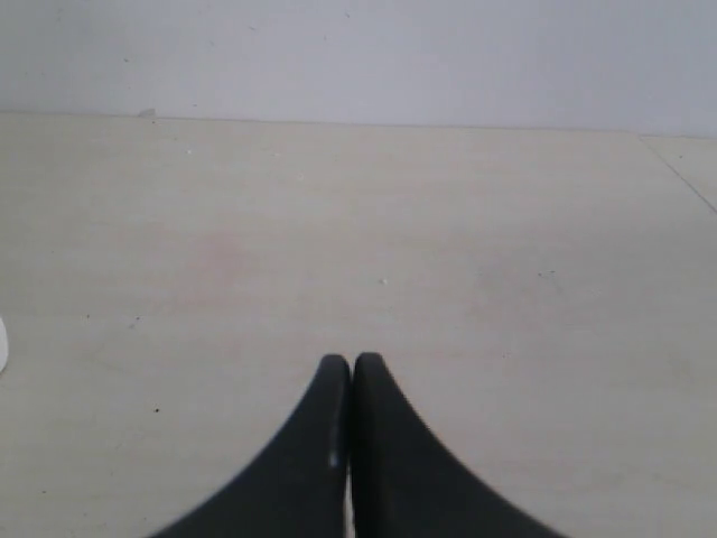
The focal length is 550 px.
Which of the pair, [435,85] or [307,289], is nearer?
[307,289]

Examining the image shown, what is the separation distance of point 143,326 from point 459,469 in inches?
12.35

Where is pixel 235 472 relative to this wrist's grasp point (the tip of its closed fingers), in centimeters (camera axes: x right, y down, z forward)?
(-5.8, 7.8, 14.9)

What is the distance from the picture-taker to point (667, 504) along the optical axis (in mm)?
264

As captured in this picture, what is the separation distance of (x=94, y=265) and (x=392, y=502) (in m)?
0.39

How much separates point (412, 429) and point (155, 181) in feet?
1.56

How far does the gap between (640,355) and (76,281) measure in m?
0.37

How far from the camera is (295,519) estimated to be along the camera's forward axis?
61mm

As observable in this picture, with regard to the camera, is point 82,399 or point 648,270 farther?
point 648,270

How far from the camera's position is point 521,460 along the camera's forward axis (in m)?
0.28

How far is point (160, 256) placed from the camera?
41.4cm

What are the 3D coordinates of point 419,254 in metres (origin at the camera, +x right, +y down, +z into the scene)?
(0.048, 0.008, 0.429)

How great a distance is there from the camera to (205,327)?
35.2cm

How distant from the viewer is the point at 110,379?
31.4 centimetres

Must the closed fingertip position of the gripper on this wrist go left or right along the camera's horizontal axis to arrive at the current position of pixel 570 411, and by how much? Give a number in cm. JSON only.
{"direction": "right", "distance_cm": 11.9}

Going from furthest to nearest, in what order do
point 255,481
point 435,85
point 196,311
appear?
point 435,85 → point 196,311 → point 255,481

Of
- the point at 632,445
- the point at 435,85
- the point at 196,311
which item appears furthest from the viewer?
the point at 435,85

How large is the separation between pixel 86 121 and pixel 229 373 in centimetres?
42.8

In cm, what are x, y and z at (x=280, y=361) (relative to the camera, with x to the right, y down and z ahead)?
(-4.6, 6.9, 33.0)

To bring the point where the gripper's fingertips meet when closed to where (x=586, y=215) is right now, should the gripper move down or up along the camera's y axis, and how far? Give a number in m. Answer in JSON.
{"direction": "up", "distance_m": 0.058}

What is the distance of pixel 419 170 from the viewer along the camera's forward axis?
1.806 ft

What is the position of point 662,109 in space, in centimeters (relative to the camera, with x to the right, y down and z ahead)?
(35.0, -15.6, 63.9)

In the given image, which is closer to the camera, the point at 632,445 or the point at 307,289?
the point at 632,445

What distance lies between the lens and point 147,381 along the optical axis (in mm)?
314

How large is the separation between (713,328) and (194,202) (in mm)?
405

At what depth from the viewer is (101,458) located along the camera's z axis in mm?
273

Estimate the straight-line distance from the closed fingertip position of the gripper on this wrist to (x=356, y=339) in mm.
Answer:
230
